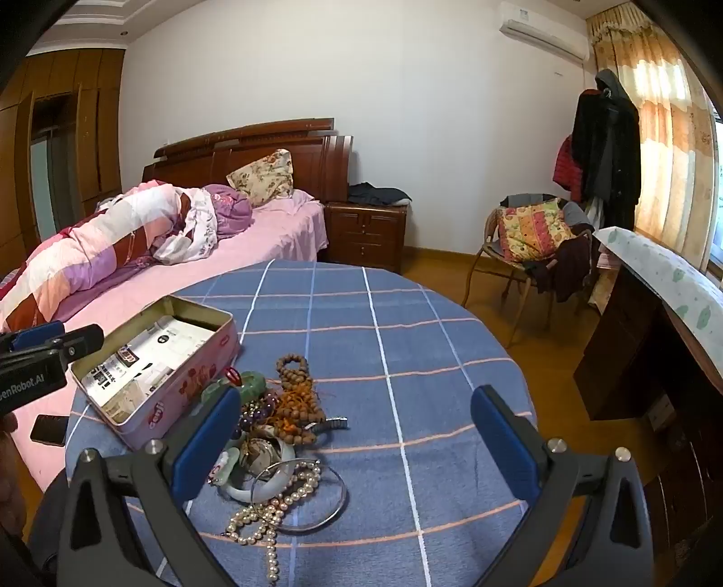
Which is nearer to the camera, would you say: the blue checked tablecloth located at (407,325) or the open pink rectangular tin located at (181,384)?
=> the open pink rectangular tin
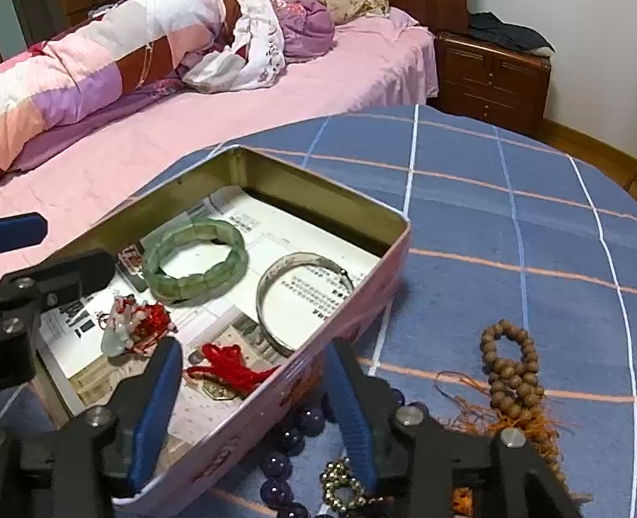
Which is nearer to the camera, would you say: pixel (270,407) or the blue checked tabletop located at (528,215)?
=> pixel (270,407)
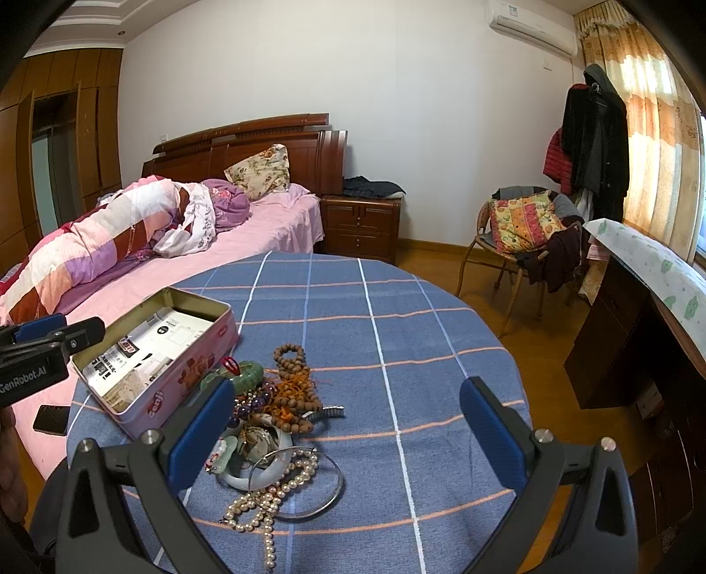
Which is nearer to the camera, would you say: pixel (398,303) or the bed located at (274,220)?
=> pixel (398,303)
